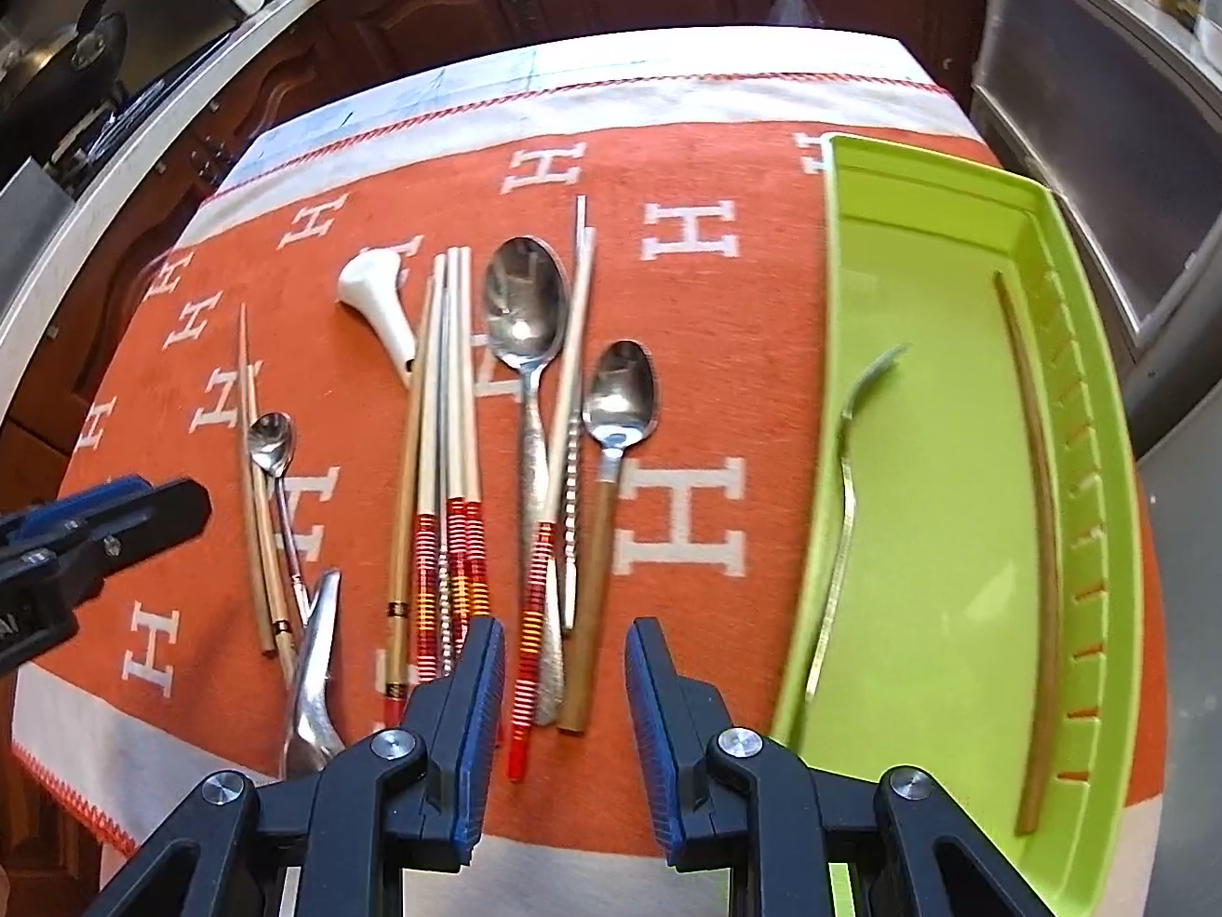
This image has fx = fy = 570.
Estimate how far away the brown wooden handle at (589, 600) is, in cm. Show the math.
Actual size ≈ 8.8 cm
Edge pixels: (572, 731), (605, 481)
Apparent size = √((605 − 572)² + (731 − 481)²) = 252 px
Distance = focal length × actual size / apparent size = 570 × 8.8 / 252 = 19.9 cm
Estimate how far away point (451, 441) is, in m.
0.233
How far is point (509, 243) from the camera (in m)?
0.245
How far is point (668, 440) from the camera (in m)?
0.215
